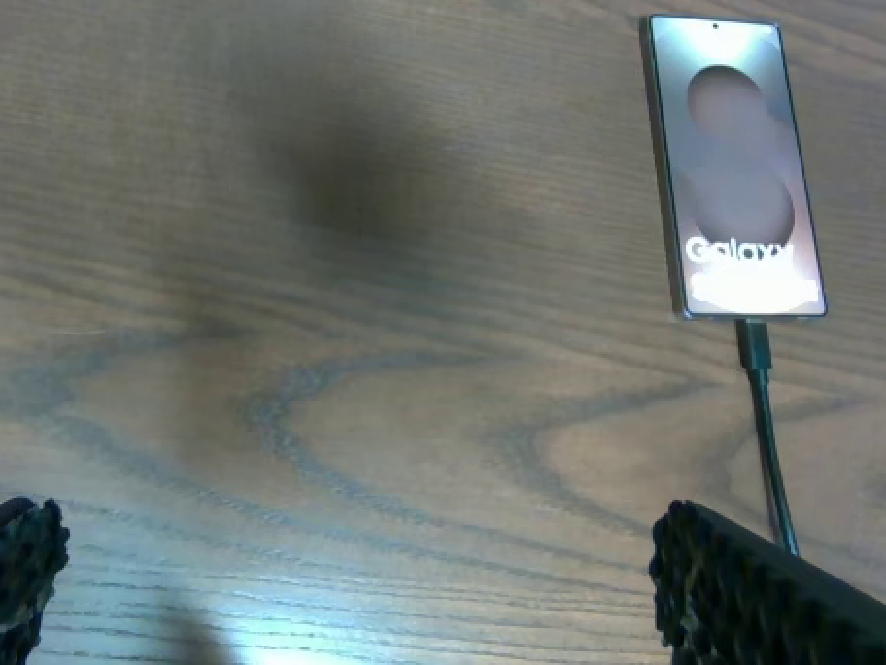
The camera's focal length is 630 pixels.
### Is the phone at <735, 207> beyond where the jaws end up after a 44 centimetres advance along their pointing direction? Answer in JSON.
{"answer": false}

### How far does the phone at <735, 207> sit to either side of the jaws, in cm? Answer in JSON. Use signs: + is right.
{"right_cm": 18.5}

